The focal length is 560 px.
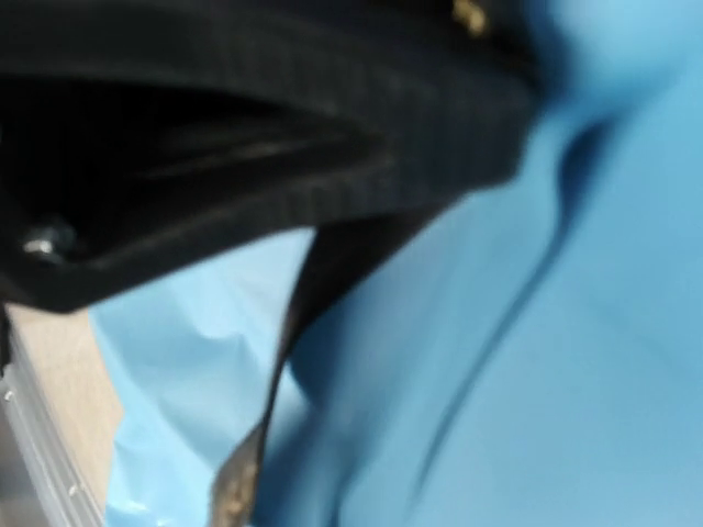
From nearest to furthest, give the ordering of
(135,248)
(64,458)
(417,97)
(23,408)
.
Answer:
(417,97) < (135,248) < (64,458) < (23,408)

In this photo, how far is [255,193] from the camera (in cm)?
7.0

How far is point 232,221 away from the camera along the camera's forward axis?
0.072 meters

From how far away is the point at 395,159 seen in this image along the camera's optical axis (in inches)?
2.39

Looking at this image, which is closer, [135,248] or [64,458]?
[135,248]

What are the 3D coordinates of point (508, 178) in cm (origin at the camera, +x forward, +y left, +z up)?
(6.4, -1.9, 1.0)

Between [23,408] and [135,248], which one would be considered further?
[23,408]

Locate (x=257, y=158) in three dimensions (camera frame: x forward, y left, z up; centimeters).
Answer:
(7.4, 1.2, 1.4)

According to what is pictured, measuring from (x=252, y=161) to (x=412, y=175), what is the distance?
24 mm

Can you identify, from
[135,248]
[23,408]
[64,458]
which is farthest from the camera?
[23,408]

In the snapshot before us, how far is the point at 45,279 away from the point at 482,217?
6.5 centimetres

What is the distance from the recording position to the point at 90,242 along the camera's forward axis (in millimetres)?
78

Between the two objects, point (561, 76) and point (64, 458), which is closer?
point (561, 76)

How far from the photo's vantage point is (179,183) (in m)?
0.078

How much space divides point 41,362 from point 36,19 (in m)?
0.395

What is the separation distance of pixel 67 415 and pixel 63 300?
297 millimetres

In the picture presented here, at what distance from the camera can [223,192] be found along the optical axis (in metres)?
0.073

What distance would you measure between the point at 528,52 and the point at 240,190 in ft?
0.130

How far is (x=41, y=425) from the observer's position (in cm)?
39.7

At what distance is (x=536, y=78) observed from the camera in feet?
0.205

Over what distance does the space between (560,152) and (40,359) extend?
40.5 cm

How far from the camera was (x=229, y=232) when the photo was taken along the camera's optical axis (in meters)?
0.073

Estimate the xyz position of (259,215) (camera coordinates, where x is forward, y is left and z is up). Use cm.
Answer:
(7.1, 1.1, 0.6)
